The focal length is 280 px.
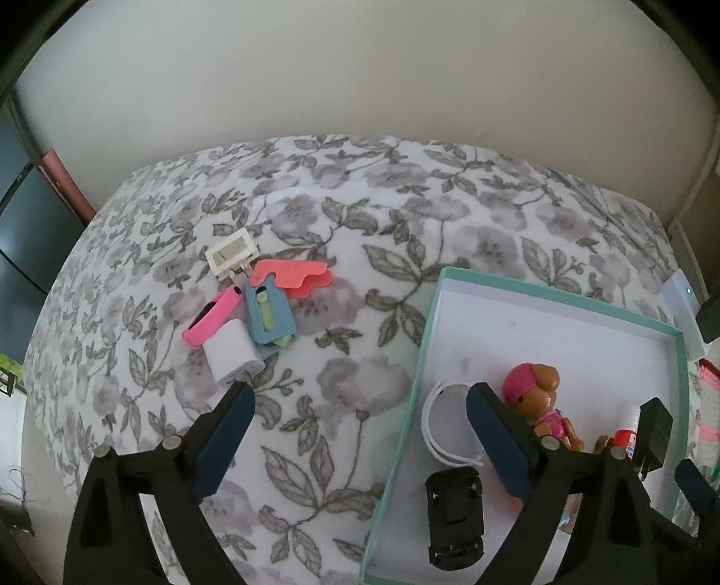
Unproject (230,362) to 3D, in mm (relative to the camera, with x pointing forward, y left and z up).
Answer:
(194, 98, -41)

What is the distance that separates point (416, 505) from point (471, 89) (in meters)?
0.477

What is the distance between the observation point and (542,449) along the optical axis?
0.201 feet

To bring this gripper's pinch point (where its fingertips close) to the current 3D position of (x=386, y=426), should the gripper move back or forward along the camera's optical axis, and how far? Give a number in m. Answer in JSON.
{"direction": "forward", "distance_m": 0.052}

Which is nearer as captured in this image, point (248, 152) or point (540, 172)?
point (540, 172)

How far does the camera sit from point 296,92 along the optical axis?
348 mm

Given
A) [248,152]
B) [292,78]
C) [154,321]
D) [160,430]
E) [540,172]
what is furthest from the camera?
[248,152]

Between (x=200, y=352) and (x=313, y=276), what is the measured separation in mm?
131

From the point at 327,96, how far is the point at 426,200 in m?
0.265

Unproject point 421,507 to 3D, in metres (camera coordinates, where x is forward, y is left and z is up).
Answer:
(0.149, -0.043, -0.134)

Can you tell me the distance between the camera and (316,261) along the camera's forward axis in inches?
10.12

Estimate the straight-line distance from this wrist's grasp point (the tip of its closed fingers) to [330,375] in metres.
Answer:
0.080

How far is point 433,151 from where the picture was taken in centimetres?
32.5

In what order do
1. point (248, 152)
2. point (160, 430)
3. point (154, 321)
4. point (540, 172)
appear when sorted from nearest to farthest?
point (160, 430), point (154, 321), point (540, 172), point (248, 152)

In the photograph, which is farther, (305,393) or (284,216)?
(284,216)

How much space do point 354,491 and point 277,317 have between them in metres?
0.146

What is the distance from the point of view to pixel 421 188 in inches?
11.38

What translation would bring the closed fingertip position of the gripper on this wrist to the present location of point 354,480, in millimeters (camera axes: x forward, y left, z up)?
(36, 2, -85)

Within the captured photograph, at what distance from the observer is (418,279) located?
0.234 m

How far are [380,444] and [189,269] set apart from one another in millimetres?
282

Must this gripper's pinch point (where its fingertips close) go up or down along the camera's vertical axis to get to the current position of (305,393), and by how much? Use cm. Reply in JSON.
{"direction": "down", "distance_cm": 2.9}

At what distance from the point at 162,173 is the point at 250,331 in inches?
21.66

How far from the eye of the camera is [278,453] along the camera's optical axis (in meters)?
0.181

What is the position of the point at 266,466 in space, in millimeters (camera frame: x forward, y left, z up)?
(177, 70, -119)

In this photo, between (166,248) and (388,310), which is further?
(166,248)

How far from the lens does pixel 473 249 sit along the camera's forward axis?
23.7 centimetres

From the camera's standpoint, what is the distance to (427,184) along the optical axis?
29.1 centimetres
